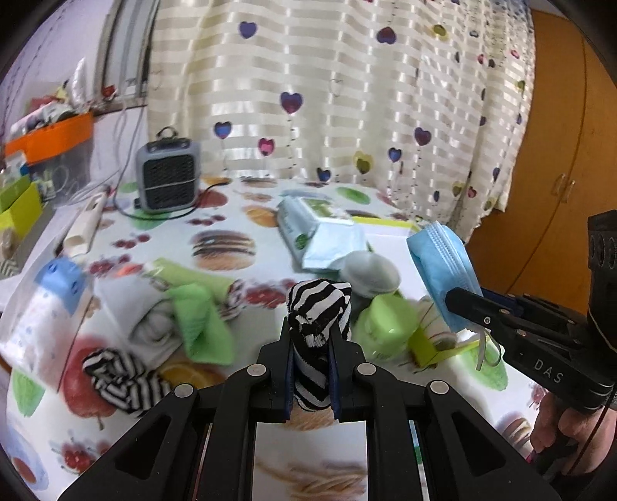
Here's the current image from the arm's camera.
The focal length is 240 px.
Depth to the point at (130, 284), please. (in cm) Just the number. 16.0
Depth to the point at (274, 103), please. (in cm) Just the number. 51.6
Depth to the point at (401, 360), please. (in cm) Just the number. 23.8
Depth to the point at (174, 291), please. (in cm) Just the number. 18.0
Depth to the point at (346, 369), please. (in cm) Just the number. 8.0
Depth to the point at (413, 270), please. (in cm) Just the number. 38.0
